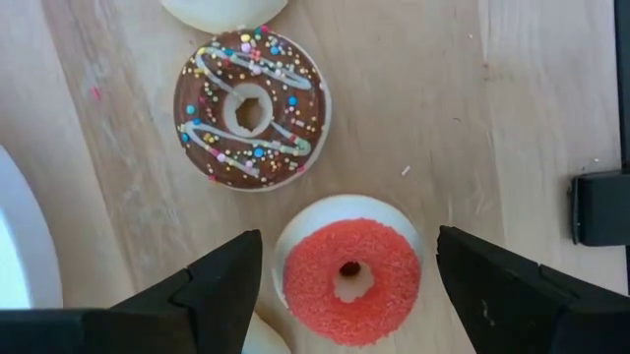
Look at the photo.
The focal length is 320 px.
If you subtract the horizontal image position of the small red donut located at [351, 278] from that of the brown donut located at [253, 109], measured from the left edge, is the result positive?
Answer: no
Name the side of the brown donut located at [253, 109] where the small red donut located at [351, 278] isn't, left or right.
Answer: left
